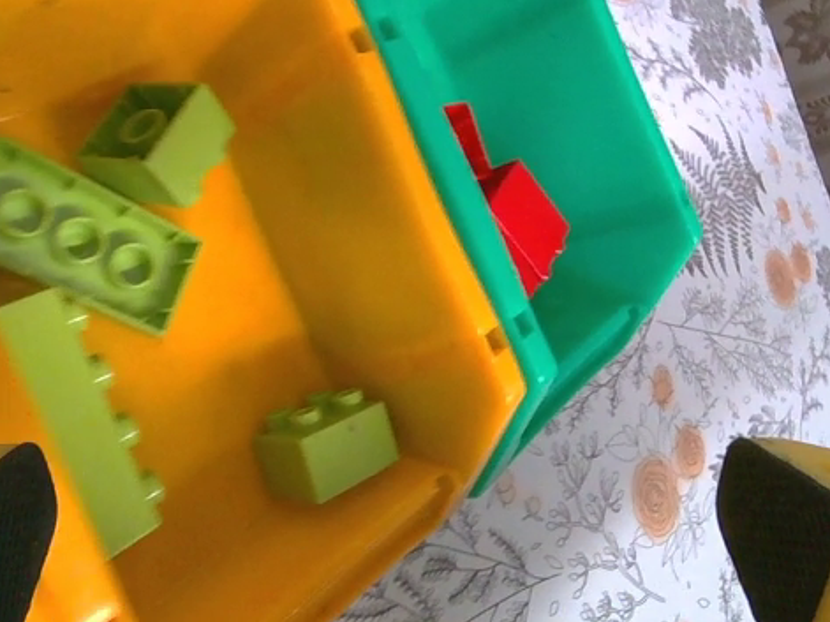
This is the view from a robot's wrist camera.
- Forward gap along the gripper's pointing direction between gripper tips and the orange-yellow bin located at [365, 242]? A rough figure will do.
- It's 11 cm.
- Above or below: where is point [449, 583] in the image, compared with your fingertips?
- Point [449, 583] appears below the fingertips in the image.
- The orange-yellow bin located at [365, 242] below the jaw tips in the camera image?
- No.
